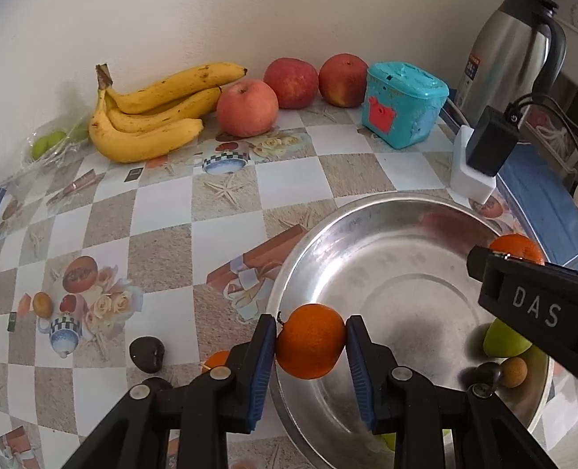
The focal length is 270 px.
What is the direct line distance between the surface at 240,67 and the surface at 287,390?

0.357 meters.

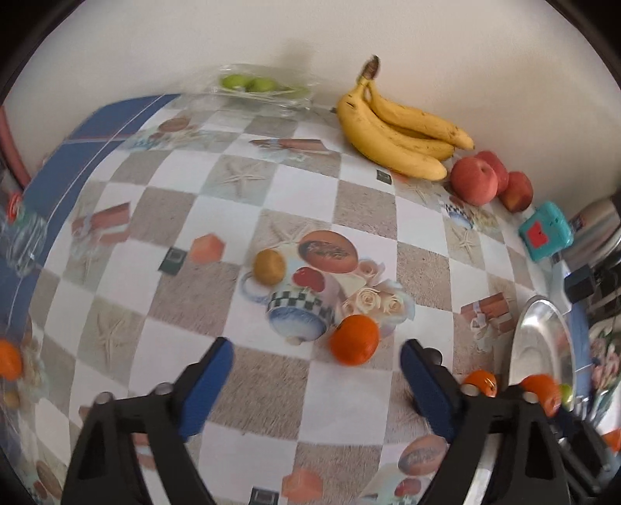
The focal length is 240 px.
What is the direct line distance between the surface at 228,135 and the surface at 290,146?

0.085 meters.

